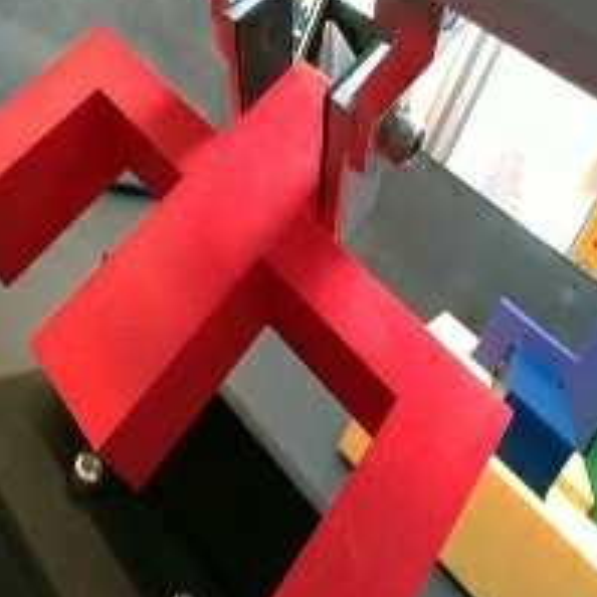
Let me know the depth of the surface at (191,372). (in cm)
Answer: About 11.7 centimeters.
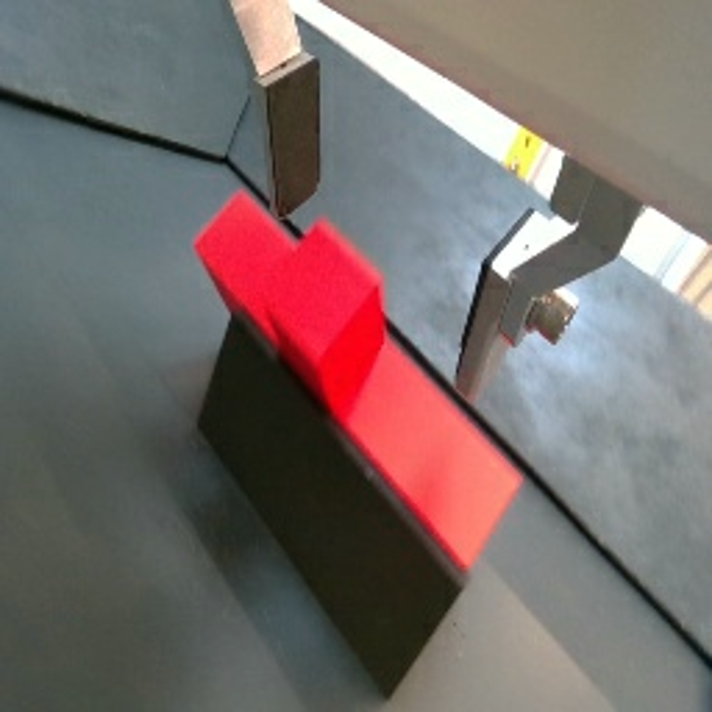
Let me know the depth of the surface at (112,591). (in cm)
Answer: About 13.4 centimeters.
